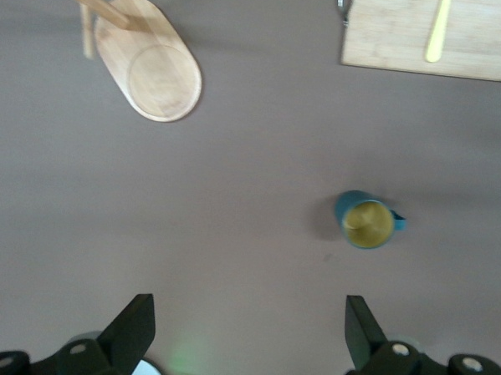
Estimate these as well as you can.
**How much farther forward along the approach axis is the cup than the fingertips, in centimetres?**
39.5 centimetres

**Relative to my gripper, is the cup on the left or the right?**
Right

